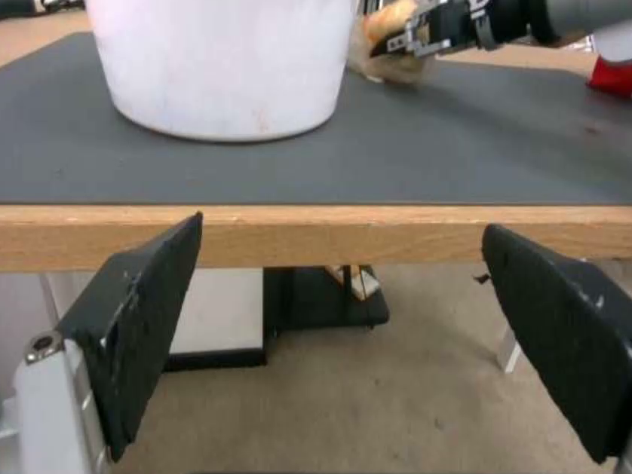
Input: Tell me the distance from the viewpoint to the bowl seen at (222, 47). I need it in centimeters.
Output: Roughly 23.7 centimeters.
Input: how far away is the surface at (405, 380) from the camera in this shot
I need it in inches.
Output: Its depth is about 45.2 inches.
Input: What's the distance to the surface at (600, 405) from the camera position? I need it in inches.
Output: About 3.1 inches.
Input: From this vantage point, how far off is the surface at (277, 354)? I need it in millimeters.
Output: 1175 millimeters or so.
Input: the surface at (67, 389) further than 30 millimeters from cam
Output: Yes.
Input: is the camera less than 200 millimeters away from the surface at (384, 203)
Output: No.
